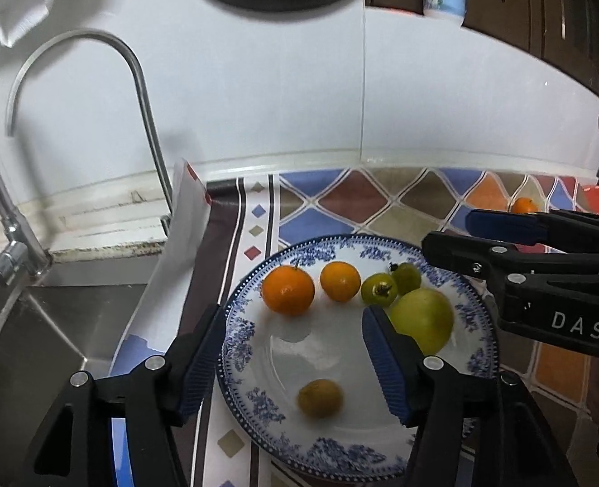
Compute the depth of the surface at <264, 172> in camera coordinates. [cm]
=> 32.7
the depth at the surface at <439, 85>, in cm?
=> 28.8
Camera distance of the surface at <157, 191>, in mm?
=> 333
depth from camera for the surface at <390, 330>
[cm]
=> 9.6
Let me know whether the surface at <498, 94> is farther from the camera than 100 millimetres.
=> yes
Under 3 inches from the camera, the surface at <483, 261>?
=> no
